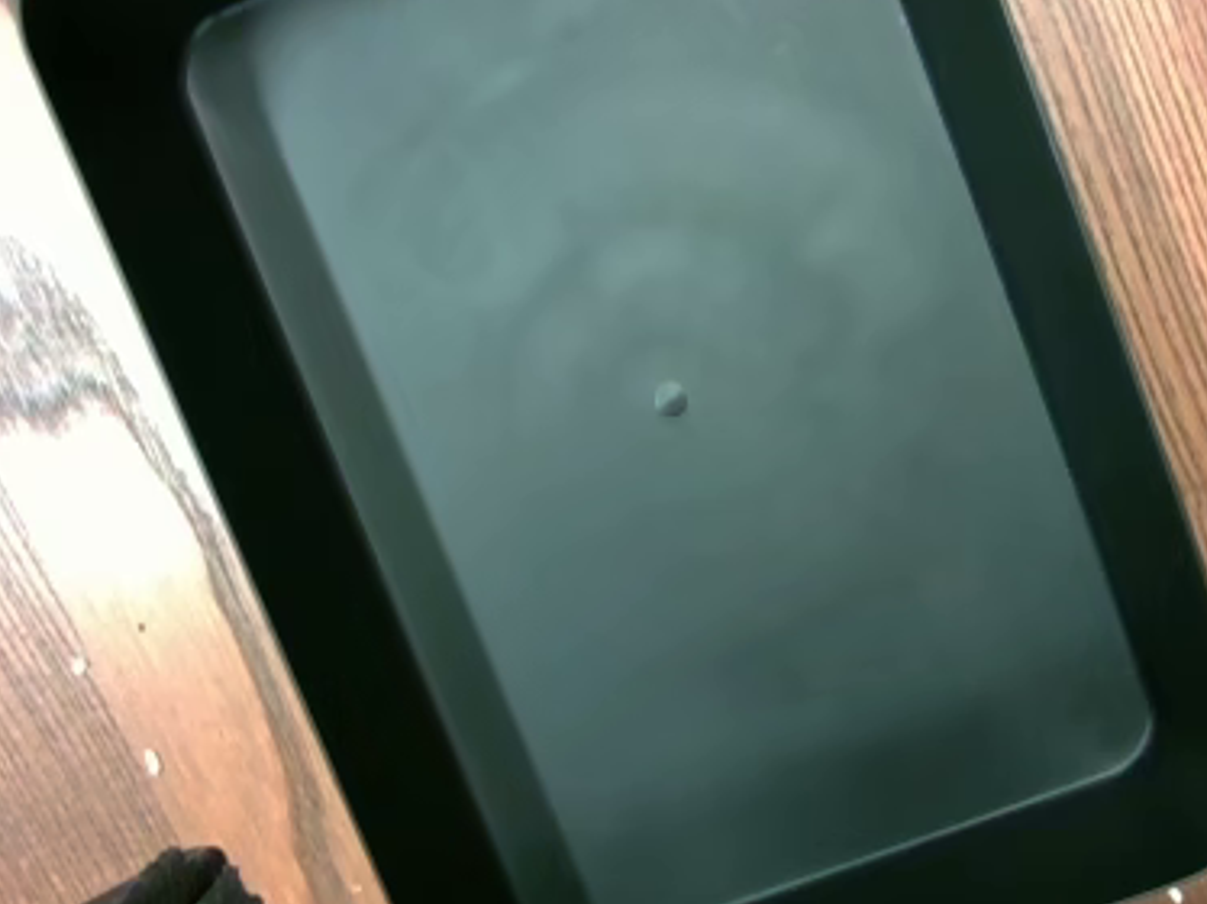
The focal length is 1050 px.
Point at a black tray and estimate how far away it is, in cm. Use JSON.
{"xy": [598, 227], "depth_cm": 25.2}
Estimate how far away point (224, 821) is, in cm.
27.5
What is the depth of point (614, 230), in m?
0.252
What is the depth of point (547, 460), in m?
0.259
